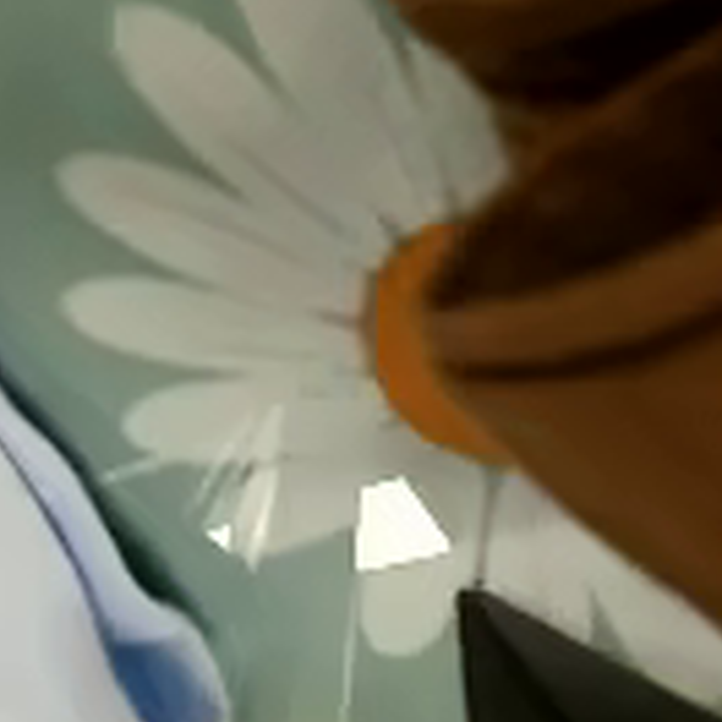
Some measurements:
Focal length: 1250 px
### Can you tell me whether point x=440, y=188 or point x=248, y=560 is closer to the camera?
point x=440, y=188

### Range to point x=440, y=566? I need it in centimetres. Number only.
20.0

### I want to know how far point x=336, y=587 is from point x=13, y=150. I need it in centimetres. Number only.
8.9

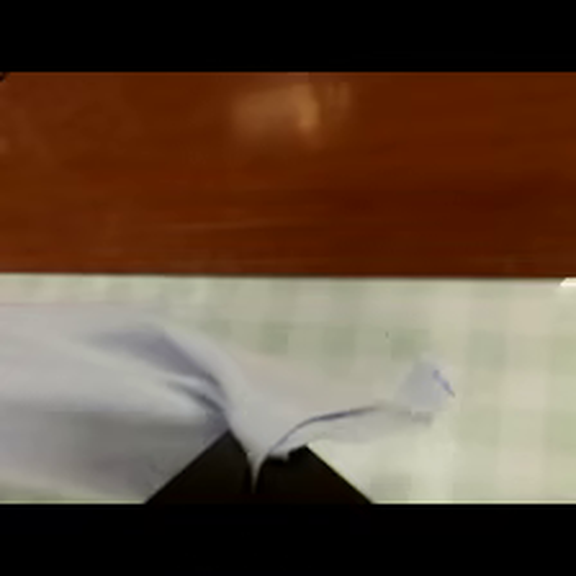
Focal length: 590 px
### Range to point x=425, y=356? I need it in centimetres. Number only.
61.3

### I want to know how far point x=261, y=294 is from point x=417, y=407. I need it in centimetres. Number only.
22.2

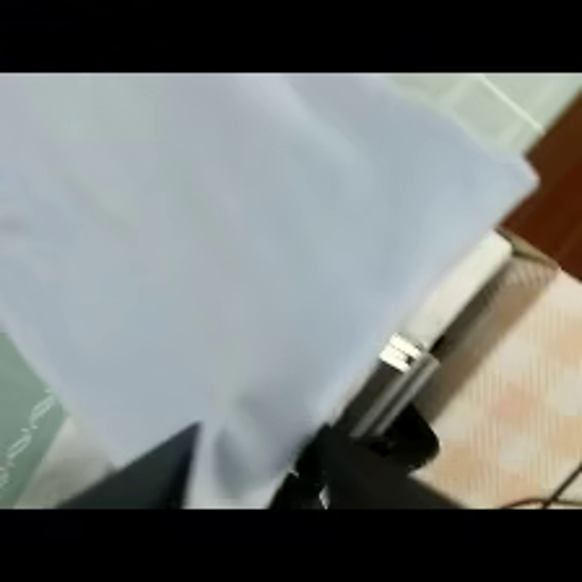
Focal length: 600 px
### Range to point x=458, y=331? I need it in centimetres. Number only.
49.6

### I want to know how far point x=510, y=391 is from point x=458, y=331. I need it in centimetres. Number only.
7.9

